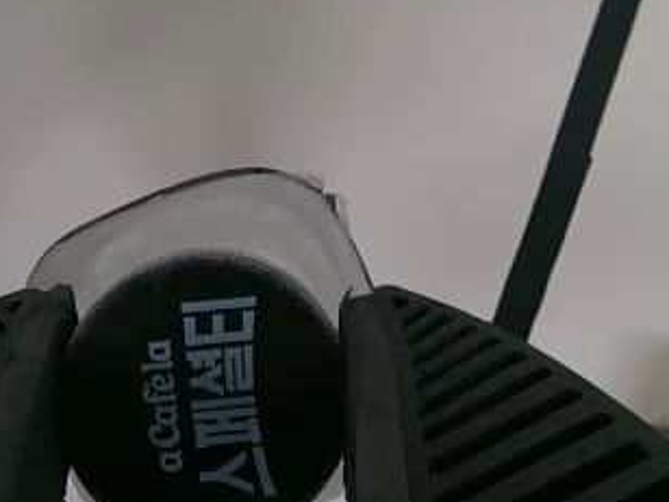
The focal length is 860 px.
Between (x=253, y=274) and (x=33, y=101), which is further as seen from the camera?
(x=33, y=101)

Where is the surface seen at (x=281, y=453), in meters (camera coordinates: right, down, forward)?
(-0.007, 0.026, 0.108)

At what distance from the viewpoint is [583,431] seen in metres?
0.088

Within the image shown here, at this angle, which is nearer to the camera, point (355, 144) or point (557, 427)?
point (557, 427)

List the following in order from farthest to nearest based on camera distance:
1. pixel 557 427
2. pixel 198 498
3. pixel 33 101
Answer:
pixel 33 101 → pixel 198 498 → pixel 557 427

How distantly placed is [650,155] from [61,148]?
27.1 centimetres

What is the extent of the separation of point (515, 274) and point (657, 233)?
0.071 meters

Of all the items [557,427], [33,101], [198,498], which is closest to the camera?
[557,427]

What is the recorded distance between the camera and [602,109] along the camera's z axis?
410 millimetres

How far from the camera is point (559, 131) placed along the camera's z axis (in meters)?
0.406

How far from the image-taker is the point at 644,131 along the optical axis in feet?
1.350

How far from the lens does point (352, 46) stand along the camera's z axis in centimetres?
39.6

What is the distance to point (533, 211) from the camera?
0.399 metres

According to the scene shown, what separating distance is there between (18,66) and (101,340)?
308 mm

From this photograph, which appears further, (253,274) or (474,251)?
(474,251)

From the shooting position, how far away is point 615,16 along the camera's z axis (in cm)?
41.7

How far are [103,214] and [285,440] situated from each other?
285 mm

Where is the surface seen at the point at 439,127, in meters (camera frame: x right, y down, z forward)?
(0.048, -0.057, 0.397)

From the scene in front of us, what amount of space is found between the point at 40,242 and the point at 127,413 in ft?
0.923

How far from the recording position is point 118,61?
38.0 centimetres

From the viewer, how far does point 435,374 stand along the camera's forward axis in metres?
0.098

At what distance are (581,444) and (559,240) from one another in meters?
0.325

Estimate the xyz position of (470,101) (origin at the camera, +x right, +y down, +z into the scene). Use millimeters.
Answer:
(62, -69, 401)
